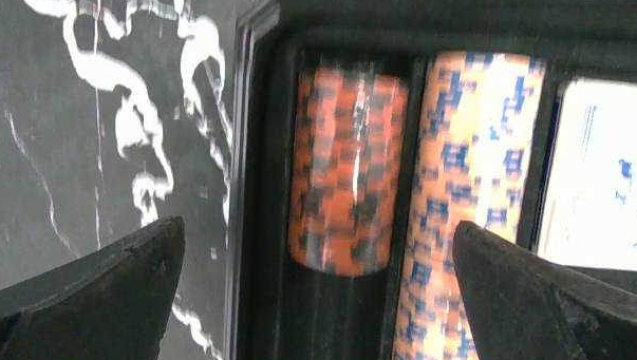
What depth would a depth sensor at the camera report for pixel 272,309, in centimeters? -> 17.4
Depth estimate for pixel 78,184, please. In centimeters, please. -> 21.1
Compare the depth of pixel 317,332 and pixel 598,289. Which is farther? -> pixel 317,332
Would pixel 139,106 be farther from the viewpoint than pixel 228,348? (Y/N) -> Y
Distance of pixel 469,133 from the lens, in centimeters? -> 14.6
